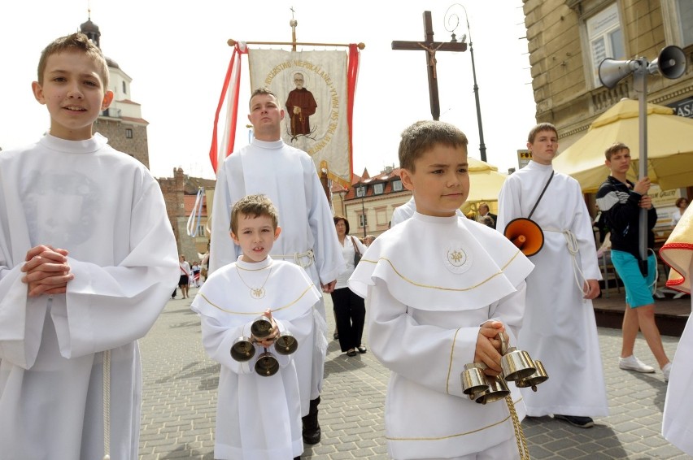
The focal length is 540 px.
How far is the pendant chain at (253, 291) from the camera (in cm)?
328.5
